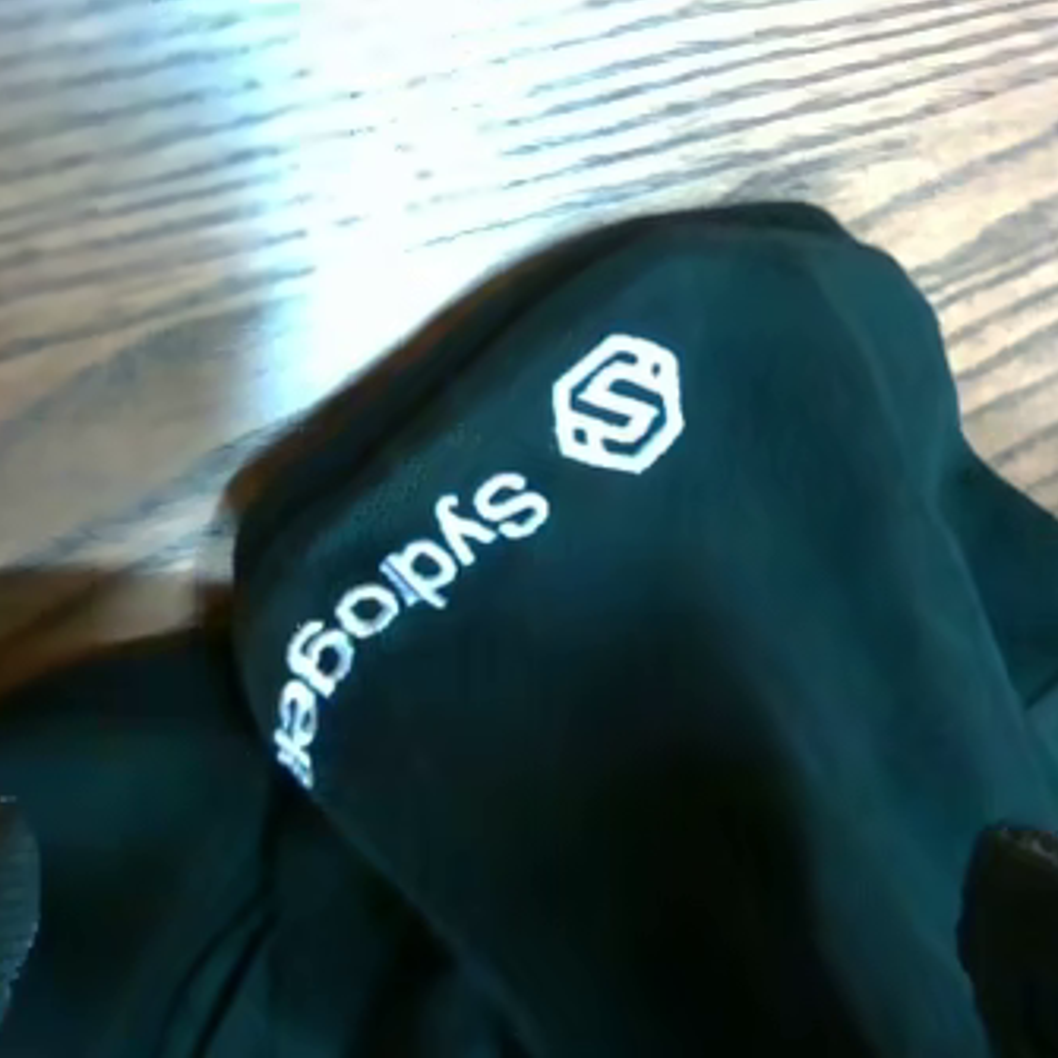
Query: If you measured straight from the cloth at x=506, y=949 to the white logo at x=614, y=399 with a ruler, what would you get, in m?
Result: 0.077 m.
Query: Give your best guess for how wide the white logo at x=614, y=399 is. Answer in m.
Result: 0.017 m.
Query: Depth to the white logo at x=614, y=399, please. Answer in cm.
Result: 13.7 cm.
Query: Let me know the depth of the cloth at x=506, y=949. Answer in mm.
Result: 141 mm.
